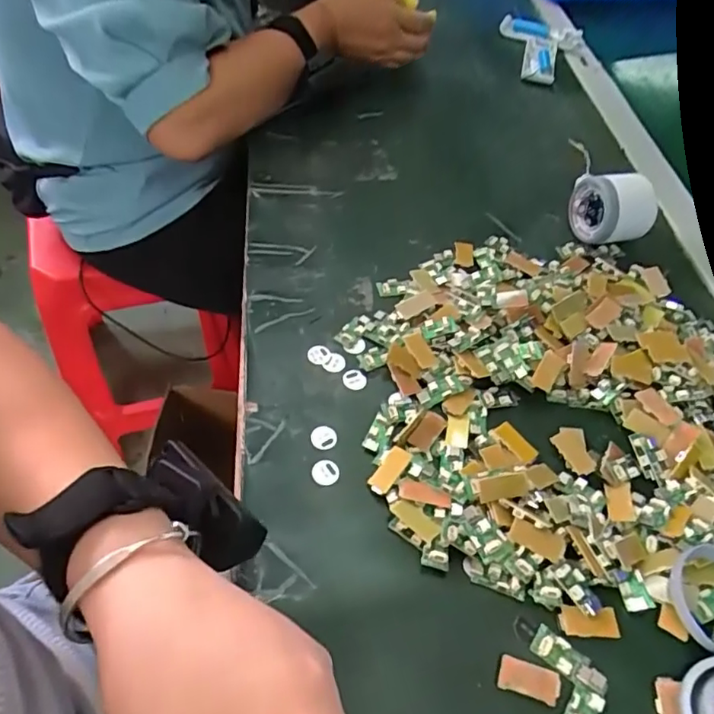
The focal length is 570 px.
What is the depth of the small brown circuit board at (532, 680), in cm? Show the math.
Endpoints: (498, 670), (560, 692)
Real span ~ 3.5 cm
Span in the image = sqrt((560 - 498)**2 + (692 - 670)**2) = 66 px
Depth = focal length * real span / span in the image = 570 * 3.5 / 66 = 30.2 cm
